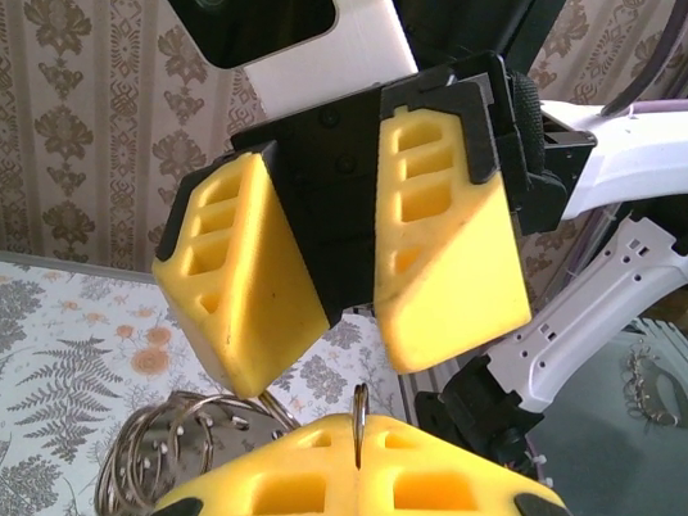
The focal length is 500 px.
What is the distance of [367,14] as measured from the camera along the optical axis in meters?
0.137

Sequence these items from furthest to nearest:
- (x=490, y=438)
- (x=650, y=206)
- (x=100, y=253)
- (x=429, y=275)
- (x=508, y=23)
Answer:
(x=100, y=253) → (x=490, y=438) → (x=650, y=206) → (x=508, y=23) → (x=429, y=275)

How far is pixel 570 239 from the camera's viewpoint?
30.88 inches

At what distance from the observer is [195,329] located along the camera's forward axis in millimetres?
101

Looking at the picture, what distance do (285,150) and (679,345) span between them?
97.7 centimetres

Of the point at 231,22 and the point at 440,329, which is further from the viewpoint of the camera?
the point at 231,22

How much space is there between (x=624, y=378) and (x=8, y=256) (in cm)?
90.4

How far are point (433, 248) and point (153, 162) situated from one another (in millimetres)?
640

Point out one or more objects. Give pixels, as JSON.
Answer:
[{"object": "keyring", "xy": [357, 401]}]

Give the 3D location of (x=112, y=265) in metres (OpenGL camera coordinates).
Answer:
(-0.347, -0.011, -0.749)

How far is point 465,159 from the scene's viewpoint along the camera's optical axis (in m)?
0.103

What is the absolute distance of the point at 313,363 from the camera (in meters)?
0.637

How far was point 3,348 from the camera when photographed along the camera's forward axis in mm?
538

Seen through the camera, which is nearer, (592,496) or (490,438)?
(490,438)

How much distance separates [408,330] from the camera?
0.085 m

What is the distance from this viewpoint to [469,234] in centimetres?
9.0

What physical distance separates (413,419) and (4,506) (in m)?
0.415

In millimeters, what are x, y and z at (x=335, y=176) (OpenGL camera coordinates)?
(-3, 25, -156)
